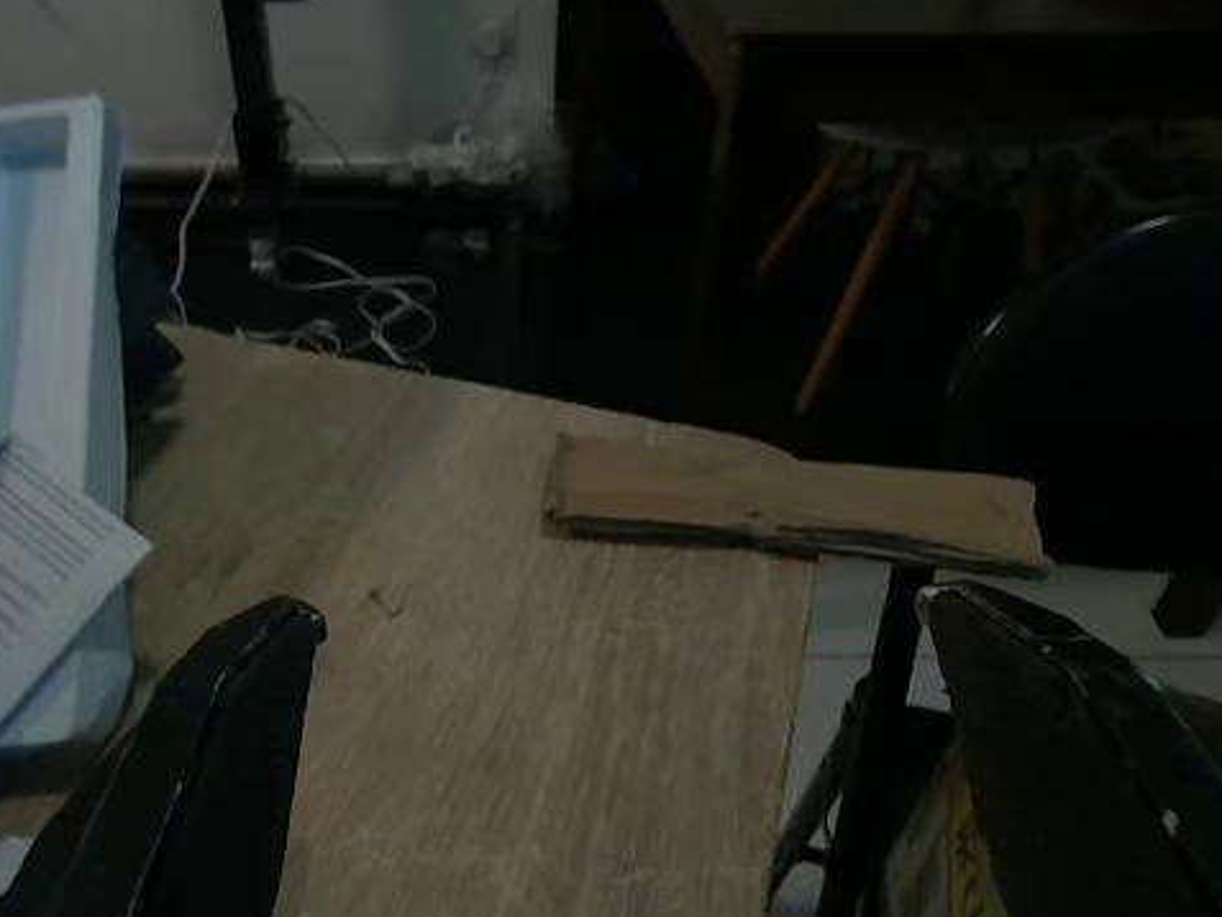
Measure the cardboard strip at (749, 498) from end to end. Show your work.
Real size ≈ 14.5 cm
Edge pixels: (547, 480), (1037, 525)
Size in pixels = √((1037 - 547)² + (525 - 480)²) = 492 px
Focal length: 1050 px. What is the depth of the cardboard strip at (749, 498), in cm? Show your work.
Depth = focal length · real size / size in pixels = 1050 · 14.5 / 492 = 30.9 cm
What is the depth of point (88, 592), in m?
0.25
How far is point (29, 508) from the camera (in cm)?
25.5
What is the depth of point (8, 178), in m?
0.30
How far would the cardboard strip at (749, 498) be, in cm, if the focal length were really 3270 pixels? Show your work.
Depth = focal length · real size / size in pixels = 3270 · 14.5 / 492 = 96.4 cm
